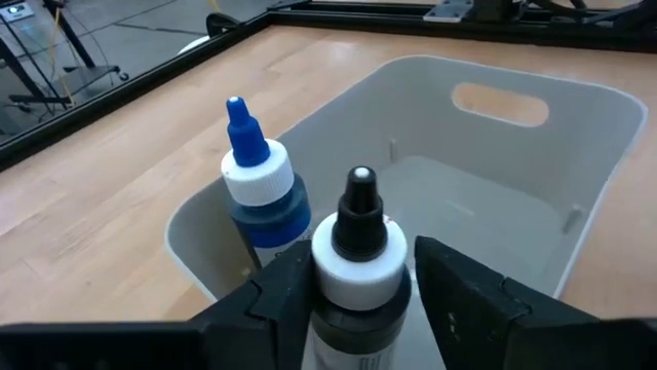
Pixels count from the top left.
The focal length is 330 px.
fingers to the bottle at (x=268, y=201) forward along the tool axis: 2.7 cm
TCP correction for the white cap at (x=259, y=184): left by 3.8 cm and up by 1.3 cm
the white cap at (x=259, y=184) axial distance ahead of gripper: 2.6 cm
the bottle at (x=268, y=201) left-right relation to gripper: left
